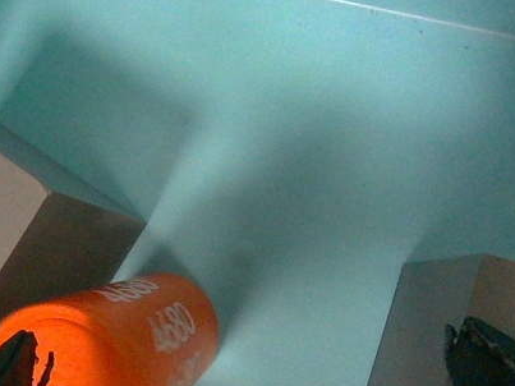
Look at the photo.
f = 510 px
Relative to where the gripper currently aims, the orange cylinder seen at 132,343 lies 0.8 inches to the left and 0.8 inches down.
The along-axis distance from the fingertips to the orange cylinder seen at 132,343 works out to 0.7 inches.
